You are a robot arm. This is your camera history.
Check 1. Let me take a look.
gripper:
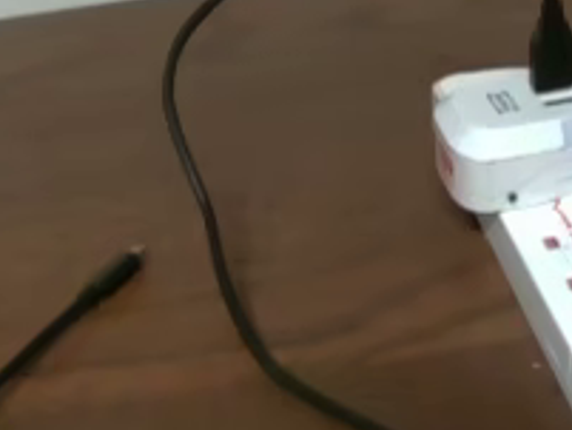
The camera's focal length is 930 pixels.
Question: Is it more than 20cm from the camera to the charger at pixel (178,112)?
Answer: yes

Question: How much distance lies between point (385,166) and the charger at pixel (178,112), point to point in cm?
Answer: 12.6

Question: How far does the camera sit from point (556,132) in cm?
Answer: 34.4

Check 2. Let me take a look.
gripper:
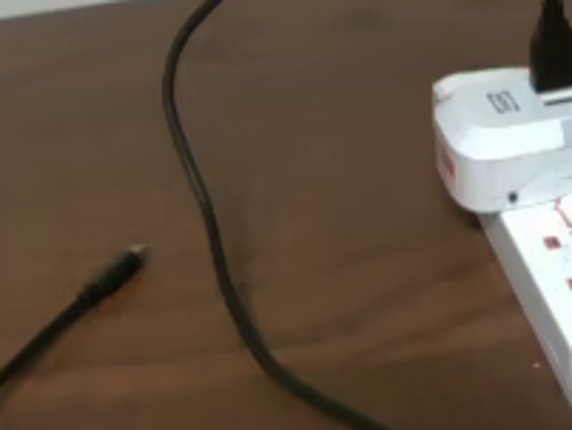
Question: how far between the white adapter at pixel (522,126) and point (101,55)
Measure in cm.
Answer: 29.7

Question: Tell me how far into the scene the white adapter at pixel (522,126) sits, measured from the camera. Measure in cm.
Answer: 34.4

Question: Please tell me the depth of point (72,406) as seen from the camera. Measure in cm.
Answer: 33.8

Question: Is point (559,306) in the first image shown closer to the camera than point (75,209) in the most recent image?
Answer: yes

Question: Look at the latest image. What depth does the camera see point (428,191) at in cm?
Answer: 41.0

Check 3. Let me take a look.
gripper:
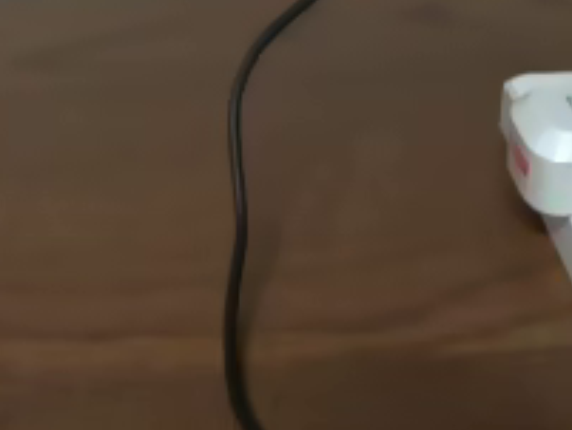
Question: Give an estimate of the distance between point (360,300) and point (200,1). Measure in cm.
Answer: 28.2

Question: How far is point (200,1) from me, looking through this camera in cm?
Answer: 56.9

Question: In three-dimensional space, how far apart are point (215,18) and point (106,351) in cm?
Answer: 26.8

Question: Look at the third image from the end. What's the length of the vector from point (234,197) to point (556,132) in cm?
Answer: 15.0

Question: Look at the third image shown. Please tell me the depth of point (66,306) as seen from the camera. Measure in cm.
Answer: 36.1

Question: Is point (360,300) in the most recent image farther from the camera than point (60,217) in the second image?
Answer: no

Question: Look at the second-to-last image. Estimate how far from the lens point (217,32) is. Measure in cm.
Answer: 56.2

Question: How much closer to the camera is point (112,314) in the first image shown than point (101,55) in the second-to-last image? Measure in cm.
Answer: 18.1

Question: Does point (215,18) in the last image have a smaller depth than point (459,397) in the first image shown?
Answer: no

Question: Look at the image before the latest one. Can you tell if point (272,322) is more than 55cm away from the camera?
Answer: no

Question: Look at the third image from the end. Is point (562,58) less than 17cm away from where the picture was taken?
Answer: no

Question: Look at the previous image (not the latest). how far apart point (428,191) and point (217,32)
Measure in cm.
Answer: 21.1

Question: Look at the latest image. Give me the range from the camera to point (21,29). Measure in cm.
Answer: 55.2

